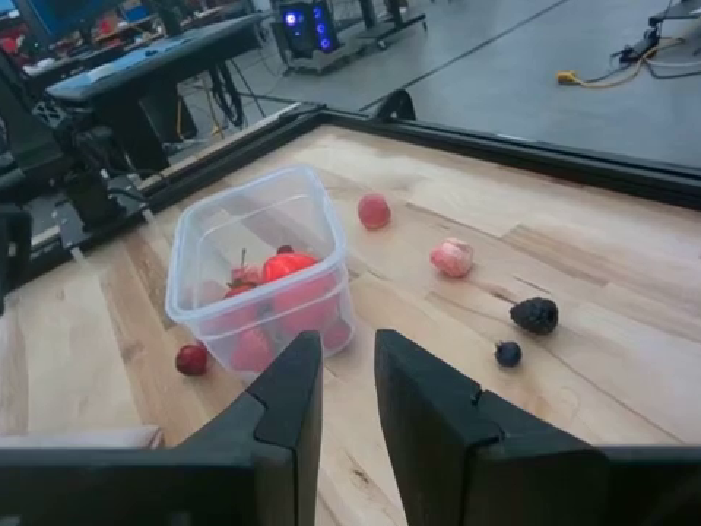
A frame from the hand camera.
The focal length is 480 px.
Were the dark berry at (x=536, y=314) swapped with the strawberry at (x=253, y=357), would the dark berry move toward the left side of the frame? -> yes
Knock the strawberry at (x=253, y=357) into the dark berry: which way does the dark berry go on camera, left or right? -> right
